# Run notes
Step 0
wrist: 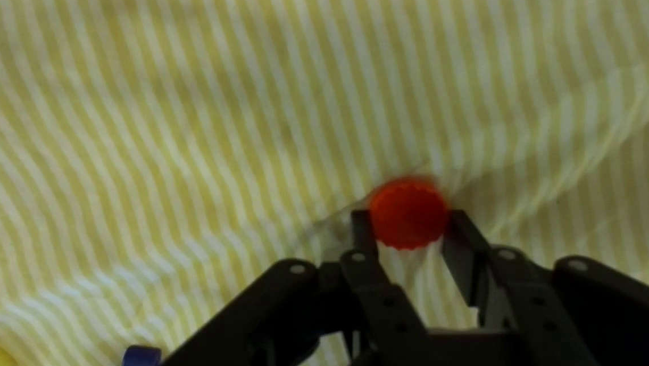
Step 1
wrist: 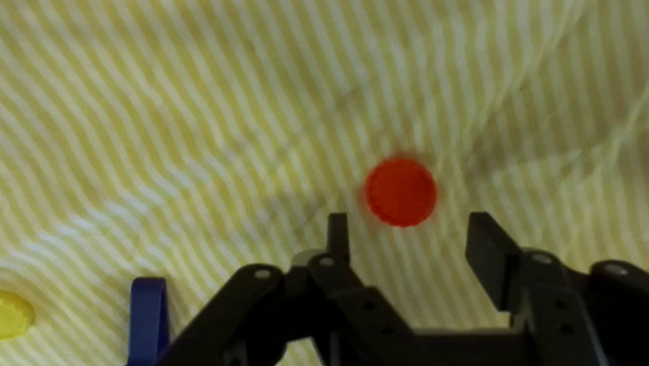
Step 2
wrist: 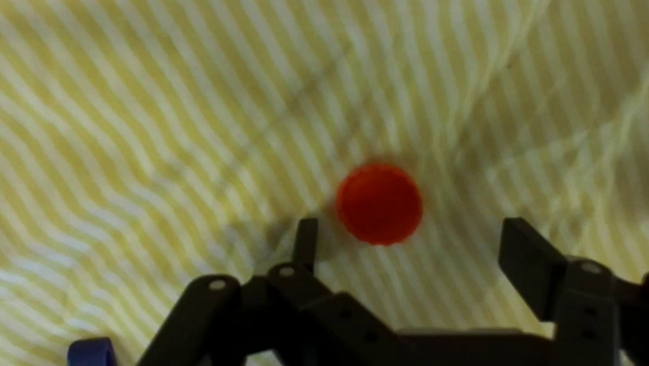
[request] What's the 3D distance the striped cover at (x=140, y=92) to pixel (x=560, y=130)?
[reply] About 14.5 cm
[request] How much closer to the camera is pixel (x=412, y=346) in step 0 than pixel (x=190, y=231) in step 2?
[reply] 7.4 cm
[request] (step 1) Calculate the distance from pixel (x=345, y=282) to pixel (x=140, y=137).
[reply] About 11.6 cm
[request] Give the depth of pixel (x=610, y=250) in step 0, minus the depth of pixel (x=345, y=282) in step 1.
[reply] 5.0 cm
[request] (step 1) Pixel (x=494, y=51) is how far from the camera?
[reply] About 16.2 cm
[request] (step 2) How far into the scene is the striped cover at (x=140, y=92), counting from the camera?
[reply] About 13.4 cm
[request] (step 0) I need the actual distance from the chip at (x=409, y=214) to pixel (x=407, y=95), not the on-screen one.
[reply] About 4.5 cm
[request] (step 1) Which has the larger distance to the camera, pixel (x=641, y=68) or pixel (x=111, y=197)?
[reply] Pixel (x=111, y=197)
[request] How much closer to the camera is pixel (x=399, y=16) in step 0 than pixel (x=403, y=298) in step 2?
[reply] 2.4 cm
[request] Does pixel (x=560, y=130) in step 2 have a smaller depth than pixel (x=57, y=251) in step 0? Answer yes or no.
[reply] Yes
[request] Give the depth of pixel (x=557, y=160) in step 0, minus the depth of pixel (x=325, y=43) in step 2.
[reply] 2.6 cm
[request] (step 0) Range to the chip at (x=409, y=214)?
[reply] About 16.1 cm
